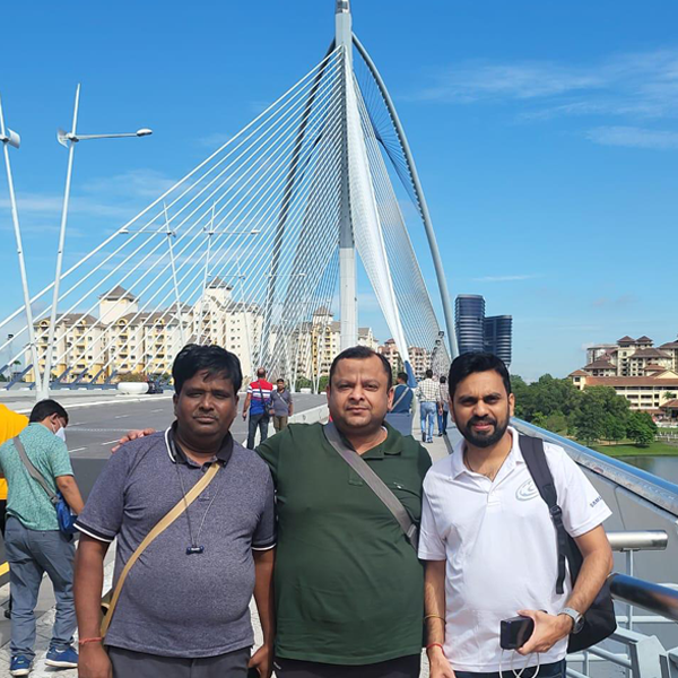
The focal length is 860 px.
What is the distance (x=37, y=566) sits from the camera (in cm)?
423

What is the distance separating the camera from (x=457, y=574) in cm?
225

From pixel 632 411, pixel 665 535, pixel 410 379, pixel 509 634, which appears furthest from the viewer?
pixel 632 411

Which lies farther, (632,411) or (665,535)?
(632,411)

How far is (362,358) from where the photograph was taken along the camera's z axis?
2619 millimetres

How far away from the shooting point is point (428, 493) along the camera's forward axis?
2.33 metres

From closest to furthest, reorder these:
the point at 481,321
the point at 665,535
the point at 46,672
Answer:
the point at 665,535 < the point at 46,672 < the point at 481,321

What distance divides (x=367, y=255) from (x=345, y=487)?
18.8 meters

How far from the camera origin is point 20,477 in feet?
13.8

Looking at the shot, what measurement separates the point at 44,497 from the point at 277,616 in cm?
211

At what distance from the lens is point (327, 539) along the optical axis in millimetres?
2398

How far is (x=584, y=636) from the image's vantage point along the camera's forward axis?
7.27ft

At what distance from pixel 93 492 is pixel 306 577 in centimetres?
65

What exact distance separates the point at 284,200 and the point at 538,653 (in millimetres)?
20801

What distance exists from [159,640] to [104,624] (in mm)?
183

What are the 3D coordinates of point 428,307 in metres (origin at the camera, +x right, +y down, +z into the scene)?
(2.86, -0.99, 27.31)

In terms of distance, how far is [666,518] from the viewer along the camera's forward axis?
8.89ft

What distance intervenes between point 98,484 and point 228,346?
6863 cm

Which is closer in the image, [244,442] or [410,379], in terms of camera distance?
[244,442]

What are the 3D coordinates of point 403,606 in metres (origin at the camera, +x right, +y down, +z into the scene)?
(0.18, 0.74, 2.38)

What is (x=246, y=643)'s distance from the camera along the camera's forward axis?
2.44 metres

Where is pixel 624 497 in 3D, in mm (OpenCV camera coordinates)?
(1053, 586, 3166)

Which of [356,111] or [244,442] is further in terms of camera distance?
[356,111]
